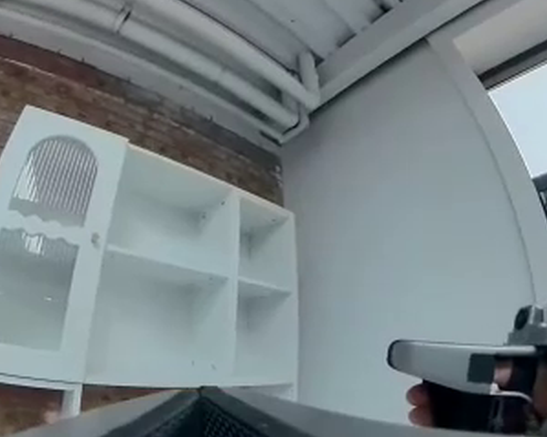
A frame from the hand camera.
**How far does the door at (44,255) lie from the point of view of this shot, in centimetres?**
about 45.7 cm

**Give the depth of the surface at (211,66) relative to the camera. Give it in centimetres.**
about 114.4 cm

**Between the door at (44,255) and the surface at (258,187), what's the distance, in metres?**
about 1.214 m

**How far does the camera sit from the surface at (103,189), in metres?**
about 0.593 m

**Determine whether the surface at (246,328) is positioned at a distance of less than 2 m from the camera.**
yes

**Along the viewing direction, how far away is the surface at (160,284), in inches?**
about 34.3 in

